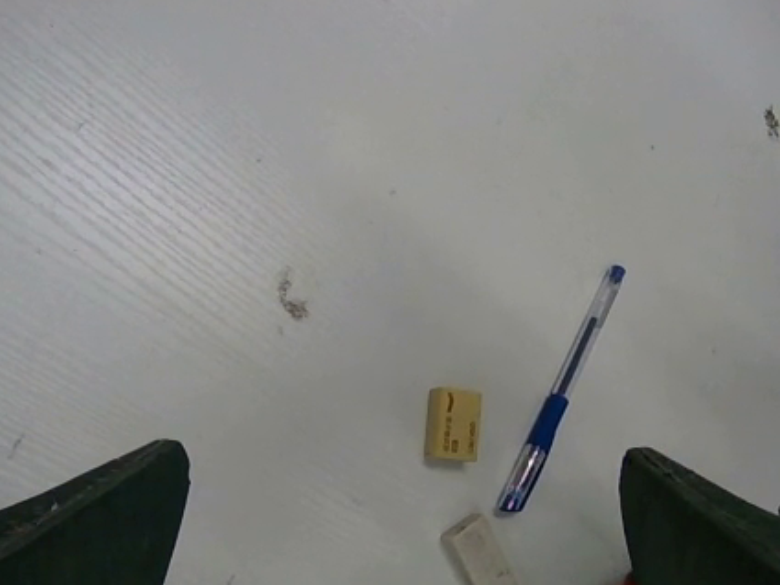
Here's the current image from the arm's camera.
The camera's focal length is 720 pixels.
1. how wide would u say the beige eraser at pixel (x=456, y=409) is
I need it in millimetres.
24 mm
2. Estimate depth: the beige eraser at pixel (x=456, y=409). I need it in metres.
0.32 m
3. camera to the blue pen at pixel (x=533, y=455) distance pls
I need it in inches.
14 in
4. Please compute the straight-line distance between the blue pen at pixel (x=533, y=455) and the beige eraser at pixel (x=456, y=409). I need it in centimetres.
5 cm
